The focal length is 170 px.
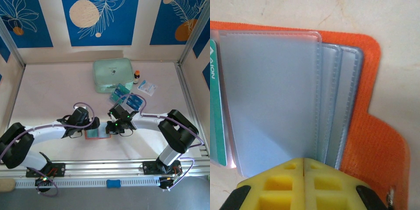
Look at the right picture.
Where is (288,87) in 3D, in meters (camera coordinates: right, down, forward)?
(-0.013, -0.009, 0.083)

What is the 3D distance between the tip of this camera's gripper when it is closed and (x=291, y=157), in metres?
0.009

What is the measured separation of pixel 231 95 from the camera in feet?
0.334

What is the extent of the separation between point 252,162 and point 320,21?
0.097 meters

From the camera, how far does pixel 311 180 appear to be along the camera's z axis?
68 mm

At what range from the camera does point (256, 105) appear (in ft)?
0.314

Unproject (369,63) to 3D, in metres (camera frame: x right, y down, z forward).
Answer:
(0.021, -0.016, 0.069)

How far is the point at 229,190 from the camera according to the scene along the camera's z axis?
15.9 centimetres

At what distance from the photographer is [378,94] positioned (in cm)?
7.1

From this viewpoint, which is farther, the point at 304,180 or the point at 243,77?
the point at 243,77

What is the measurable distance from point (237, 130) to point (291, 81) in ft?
0.186

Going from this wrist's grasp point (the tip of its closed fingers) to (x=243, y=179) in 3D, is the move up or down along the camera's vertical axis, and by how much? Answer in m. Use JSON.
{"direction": "down", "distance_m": 0.030}

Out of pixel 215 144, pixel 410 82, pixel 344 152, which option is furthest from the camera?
pixel 215 144

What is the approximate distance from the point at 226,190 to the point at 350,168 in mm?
140

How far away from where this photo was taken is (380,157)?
0.078 m

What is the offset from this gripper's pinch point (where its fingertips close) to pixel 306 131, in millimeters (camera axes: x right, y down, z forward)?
(2, -20, -6)

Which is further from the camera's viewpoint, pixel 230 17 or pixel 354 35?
pixel 230 17

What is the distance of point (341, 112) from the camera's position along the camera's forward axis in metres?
0.078

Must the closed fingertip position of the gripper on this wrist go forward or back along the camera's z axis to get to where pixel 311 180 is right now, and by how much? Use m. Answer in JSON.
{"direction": "back", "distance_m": 0.026}

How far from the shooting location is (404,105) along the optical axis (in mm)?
68

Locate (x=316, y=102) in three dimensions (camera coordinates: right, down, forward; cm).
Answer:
(0.1, -0.1, 8.1)

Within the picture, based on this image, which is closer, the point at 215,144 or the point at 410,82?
the point at 410,82

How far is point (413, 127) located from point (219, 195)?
19.6cm

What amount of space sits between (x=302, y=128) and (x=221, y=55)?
6.3 cm

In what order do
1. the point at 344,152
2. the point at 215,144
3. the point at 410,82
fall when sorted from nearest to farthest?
the point at 410,82, the point at 344,152, the point at 215,144

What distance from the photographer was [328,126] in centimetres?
8.3

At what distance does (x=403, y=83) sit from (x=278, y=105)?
57 mm
